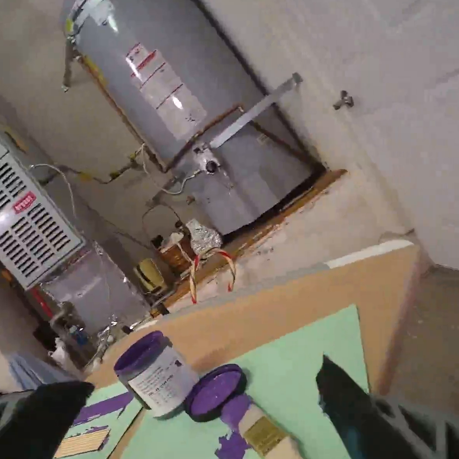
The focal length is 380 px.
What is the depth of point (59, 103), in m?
2.18
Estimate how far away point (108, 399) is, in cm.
57.9
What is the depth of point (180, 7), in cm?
168.2
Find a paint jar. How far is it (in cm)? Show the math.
Location: (151, 368)
Edges: (135, 395), (180, 355)
Size in the image = sqrt((180 - 135)**2 + (395 - 355)**2) = 60 px
True size ~ 6.5 cm
Distance = focal length * true size / size in the image = 380 * 6.5 / 60 = 41.2 cm
